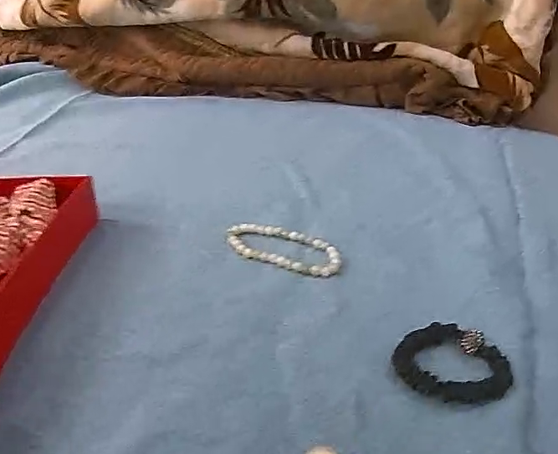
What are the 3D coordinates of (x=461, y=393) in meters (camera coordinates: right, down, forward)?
(0.086, 0.076, 0.223)

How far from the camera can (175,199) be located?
38.1 cm

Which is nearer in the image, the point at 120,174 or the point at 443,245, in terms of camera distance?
the point at 443,245

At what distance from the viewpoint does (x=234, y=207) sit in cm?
36.8

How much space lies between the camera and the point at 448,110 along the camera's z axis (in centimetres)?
52.8

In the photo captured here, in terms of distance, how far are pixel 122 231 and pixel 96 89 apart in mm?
336

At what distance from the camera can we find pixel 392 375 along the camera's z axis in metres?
0.236

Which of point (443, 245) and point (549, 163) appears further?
point (549, 163)

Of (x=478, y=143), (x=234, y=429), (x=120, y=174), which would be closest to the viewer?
(x=234, y=429)

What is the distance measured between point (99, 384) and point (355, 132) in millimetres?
334

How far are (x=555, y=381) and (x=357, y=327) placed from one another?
0.109 metres

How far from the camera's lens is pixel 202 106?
548mm

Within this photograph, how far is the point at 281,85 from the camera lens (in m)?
0.559

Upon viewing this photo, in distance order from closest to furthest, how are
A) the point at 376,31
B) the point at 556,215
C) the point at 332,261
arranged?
the point at 332,261 → the point at 556,215 → the point at 376,31

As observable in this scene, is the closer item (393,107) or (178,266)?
(178,266)

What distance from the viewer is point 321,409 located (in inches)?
8.71

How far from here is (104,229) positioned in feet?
1.158

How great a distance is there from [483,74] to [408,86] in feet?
0.269

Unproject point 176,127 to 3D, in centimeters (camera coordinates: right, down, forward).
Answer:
(-10.1, -10.1, 50.0)

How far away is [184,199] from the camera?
15.00 inches

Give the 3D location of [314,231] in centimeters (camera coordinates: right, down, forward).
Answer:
(2.3, 0.3, 34.0)

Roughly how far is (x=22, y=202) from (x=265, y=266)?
17.1cm

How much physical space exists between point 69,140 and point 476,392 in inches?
17.51
